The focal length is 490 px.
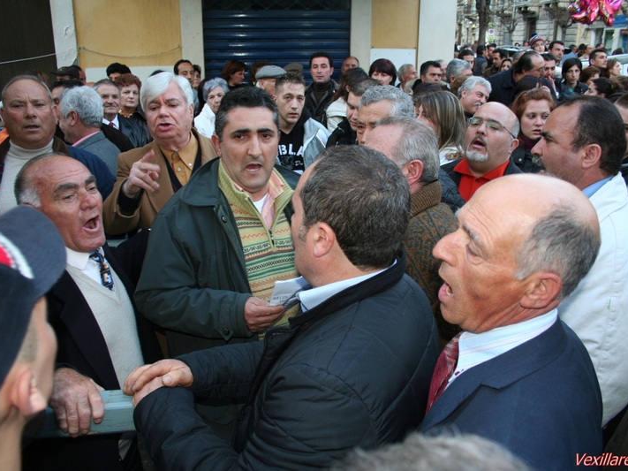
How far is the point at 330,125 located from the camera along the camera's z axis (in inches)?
258

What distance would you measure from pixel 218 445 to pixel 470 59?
43.3 feet

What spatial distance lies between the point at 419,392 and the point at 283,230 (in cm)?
135

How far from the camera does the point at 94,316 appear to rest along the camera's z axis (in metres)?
2.21

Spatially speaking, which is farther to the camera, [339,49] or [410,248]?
[339,49]

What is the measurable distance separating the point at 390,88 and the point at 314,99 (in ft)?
12.7

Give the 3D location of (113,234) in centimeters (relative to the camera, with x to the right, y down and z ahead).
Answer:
(-127, -1, 314)

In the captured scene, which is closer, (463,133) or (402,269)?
(402,269)

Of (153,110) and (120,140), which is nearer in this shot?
(153,110)

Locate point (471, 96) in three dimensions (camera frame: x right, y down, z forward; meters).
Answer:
(1.90, -1.67, 5.92)

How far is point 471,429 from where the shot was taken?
126 centimetres

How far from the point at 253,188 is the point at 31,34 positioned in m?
11.9

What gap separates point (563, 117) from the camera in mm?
2811

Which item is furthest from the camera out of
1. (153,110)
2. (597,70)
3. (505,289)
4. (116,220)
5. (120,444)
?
(597,70)

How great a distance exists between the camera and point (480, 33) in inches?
839

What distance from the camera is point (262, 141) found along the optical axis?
2.75m

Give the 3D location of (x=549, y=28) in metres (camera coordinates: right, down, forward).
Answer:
(20.71, -18.15, 43.04)

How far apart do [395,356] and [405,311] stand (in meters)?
0.19

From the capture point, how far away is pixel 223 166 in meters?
2.69

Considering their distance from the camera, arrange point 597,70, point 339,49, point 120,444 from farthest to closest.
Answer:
point 339,49
point 597,70
point 120,444

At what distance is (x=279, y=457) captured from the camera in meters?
1.29

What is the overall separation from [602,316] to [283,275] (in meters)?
1.49

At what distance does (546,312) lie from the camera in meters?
1.47
